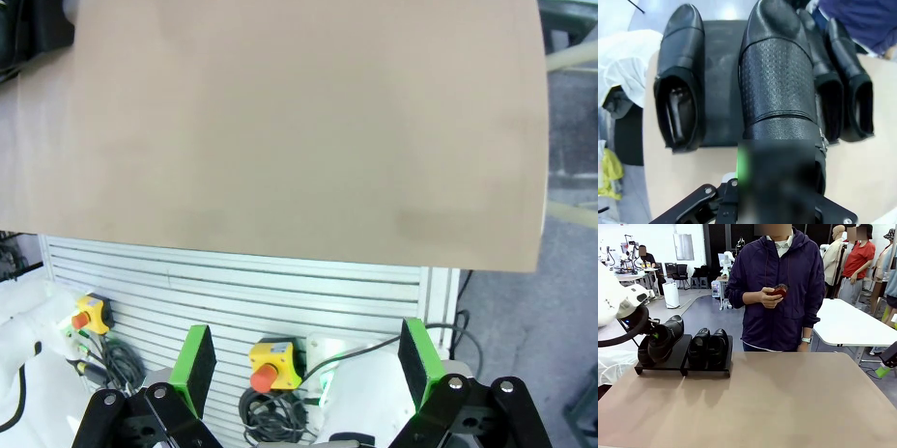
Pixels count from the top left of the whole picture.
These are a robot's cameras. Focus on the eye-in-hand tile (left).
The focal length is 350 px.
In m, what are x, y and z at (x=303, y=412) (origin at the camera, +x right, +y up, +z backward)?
(0.009, -0.372, -0.625)

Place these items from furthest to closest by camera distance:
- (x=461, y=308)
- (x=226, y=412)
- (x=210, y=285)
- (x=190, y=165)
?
(x=461, y=308)
(x=226, y=412)
(x=210, y=285)
(x=190, y=165)

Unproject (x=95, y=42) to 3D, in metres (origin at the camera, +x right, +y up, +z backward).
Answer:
(-0.326, 0.290, -0.442)

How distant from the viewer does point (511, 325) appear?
3.812 ft

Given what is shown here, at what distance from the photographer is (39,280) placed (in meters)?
0.970

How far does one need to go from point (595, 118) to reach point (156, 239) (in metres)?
1.378

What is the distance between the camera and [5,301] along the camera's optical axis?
0.852 meters

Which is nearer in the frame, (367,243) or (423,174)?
(423,174)

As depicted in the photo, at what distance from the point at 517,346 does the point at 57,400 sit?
1.746m

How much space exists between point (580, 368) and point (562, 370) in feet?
0.314

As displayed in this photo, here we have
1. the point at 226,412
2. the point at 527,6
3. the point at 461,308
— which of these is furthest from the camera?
the point at 461,308

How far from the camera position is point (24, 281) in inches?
36.78

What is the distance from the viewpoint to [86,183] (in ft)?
1.672

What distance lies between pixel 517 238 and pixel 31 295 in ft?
4.364

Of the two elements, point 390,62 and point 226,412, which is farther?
point 226,412

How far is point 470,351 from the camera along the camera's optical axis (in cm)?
122.1

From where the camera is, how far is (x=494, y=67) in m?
0.295

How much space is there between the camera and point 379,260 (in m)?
0.384

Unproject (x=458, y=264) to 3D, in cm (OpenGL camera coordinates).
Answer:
(17.4, -4.3, -35.6)

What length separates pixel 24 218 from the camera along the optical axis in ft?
2.009

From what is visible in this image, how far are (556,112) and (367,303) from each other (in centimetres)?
100.9

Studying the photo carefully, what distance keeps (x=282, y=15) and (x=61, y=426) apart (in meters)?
1.382

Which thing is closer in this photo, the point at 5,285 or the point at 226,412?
the point at 226,412
